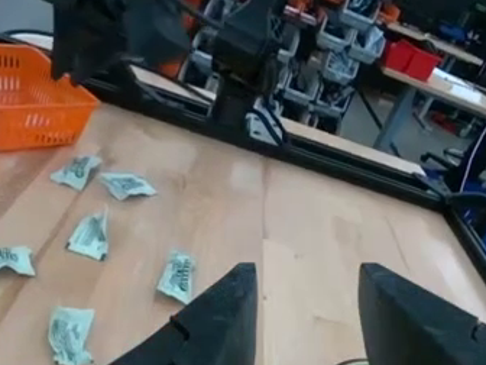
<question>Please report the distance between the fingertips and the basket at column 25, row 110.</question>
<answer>The fingertips are 16.8 in from the basket at column 25, row 110.</answer>
